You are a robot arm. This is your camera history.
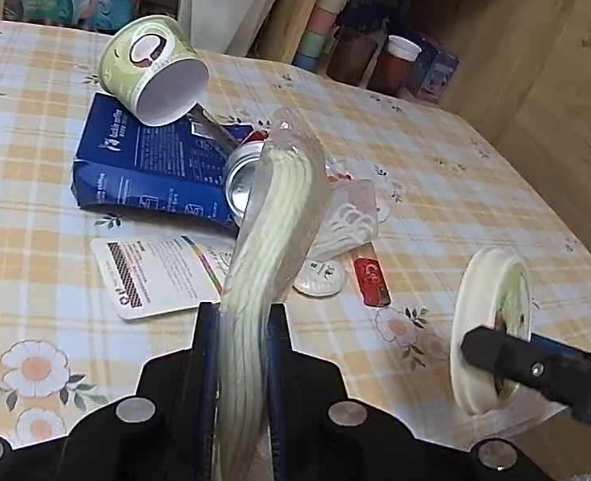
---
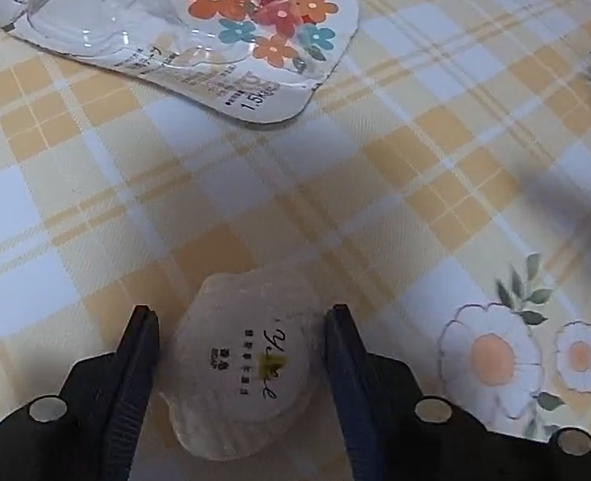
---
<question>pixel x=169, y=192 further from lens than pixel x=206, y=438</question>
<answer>Yes.</answer>
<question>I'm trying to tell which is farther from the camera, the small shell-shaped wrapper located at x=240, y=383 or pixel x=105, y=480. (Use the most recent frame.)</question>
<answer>The small shell-shaped wrapper located at x=240, y=383 is the more distant one.</answer>
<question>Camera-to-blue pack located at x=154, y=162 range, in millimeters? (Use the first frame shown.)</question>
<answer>That's 354 mm.</answer>
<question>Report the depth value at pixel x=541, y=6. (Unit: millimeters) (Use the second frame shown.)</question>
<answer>It's roughly 258 mm from the lens.</answer>
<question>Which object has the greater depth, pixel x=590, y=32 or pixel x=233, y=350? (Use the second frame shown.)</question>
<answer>Pixel x=590, y=32 is deeper.</answer>
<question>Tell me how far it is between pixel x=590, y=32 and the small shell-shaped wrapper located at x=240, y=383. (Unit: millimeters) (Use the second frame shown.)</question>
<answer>Straight line: 300 mm.</answer>
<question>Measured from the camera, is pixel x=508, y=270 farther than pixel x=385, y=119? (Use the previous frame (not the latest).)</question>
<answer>No.</answer>
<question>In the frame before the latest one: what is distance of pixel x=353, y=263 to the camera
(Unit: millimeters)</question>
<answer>Somewhere near 428 mm.</answer>
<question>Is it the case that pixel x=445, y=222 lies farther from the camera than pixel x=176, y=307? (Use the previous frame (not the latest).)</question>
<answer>Yes.</answer>
